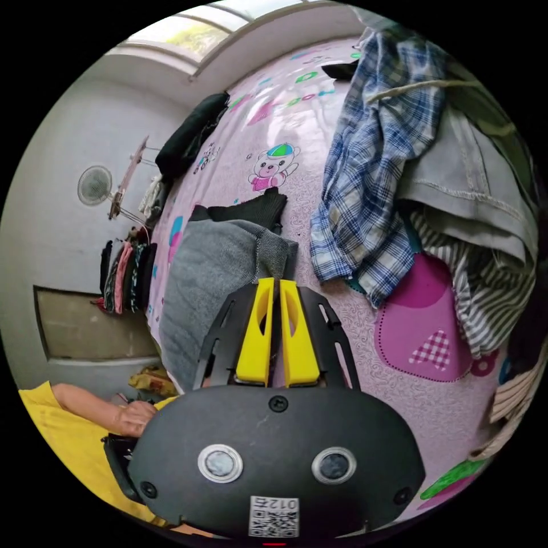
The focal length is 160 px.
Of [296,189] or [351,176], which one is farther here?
[296,189]

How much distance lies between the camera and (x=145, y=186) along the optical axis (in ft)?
4.24

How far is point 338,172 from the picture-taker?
18.4 cm

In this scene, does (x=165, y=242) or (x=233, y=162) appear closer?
(x=233, y=162)

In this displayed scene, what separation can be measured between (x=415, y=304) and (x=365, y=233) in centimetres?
10.2

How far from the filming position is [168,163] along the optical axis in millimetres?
693

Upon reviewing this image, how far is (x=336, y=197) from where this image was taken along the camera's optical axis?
16.4 cm

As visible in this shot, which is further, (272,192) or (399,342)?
(272,192)

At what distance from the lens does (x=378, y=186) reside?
0.446ft

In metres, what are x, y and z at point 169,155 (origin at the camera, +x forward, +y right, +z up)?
(0.624, -0.598, 0.697)

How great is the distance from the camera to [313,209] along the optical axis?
23.3cm

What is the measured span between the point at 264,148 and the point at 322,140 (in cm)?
16.7

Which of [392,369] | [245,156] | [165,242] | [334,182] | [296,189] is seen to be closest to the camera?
[392,369]

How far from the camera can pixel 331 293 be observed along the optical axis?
20.3 cm

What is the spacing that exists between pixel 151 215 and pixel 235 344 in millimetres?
1421

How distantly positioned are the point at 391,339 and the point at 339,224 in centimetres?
14.9

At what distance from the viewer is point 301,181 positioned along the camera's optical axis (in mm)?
252

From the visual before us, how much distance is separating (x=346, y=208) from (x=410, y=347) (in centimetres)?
17.6

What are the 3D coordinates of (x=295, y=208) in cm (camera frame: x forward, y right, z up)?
(25.3, 3.4, 11.8)

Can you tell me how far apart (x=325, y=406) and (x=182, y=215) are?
0.77m

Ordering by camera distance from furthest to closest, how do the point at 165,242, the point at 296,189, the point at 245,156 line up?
the point at 165,242 > the point at 245,156 > the point at 296,189

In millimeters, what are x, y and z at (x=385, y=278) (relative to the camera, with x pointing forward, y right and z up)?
(153, 121, 0)

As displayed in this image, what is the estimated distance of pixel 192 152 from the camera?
0.67m
